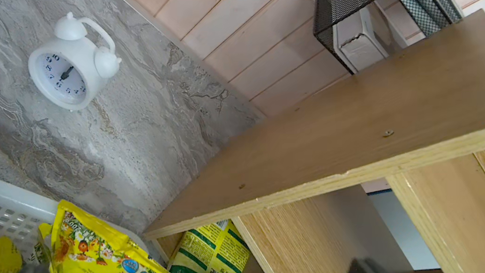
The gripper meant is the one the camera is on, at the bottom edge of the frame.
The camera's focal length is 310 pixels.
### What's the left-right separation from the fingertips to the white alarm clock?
Relative to the jaws, the side-to-side position of the white alarm clock is 14.9 cm to the left.

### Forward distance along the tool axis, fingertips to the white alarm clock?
Moving straight along its axis, the tool tip reaches the level of the white alarm clock after 28.4 cm.

